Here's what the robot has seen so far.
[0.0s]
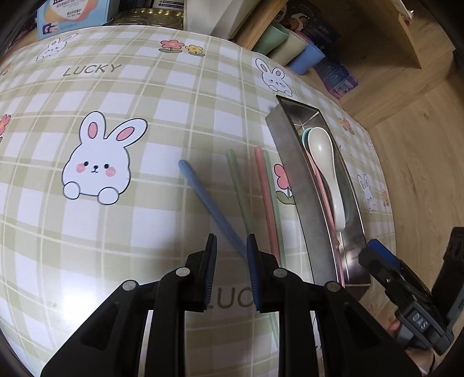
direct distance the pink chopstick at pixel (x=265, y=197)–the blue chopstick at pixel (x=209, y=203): 62 mm
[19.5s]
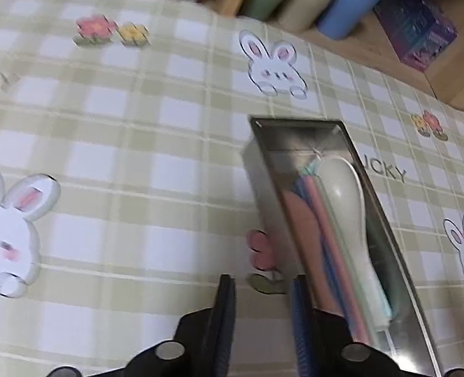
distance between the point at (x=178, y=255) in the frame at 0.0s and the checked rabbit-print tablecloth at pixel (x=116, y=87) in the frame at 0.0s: 196 mm
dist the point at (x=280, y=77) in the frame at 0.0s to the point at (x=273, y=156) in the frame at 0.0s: 223 mm
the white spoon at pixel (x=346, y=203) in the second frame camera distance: 276 mm
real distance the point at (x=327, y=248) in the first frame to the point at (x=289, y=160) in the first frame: 108 mm
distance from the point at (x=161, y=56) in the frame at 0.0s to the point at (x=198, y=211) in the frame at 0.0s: 231 mm
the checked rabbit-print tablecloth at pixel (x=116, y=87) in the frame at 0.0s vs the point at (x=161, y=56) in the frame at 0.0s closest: The checked rabbit-print tablecloth at pixel (x=116, y=87) in the frame at 0.0s
